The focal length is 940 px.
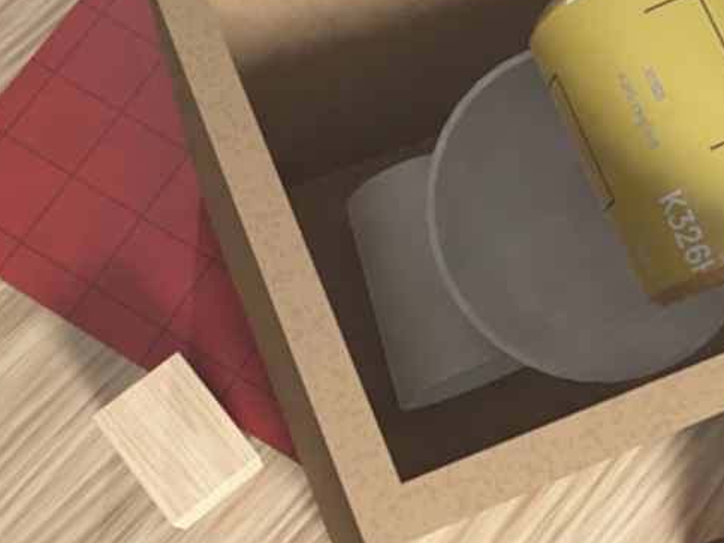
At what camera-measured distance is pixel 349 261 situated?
0.49 meters

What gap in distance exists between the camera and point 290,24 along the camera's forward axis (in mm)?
349

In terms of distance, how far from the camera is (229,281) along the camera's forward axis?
482mm

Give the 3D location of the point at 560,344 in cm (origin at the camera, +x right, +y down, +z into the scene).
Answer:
(8.2, 3.0, 38.6)

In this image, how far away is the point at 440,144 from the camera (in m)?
0.36

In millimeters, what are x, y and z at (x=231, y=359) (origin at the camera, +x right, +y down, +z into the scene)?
(-66, 44, 470)

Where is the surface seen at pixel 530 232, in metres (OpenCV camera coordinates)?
(0.073, -0.017, 0.409)

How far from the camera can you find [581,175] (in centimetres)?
41.3

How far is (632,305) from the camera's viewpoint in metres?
0.40

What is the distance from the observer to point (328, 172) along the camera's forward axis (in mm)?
499

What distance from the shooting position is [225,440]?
409mm

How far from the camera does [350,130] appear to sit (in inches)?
18.10
